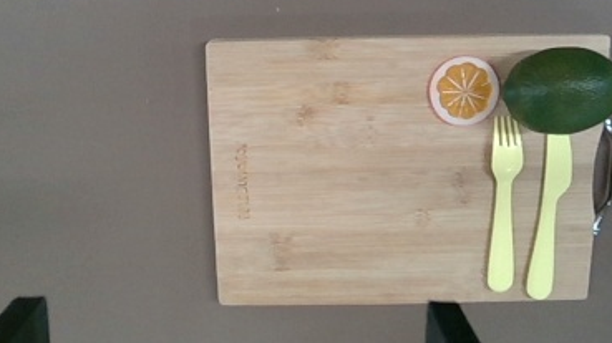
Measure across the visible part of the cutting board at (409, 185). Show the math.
Real size ≈ 23.9 cm
Endpoints: (407, 36), (412, 303)
Size in pixels = √((412 - 407)² + (303 - 36)²) = 267 px
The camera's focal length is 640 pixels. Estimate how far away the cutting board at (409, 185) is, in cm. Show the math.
Depth = focal length · real size / size in pixels = 640 · 23.9 / 267 = 57.3 cm
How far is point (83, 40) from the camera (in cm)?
53.9
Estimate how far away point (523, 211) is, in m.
0.548
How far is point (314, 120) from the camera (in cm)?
53.5
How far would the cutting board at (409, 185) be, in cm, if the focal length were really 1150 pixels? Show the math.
Depth = focal length · real size / size in pixels = 1150 · 23.9 / 267 = 102.9 cm
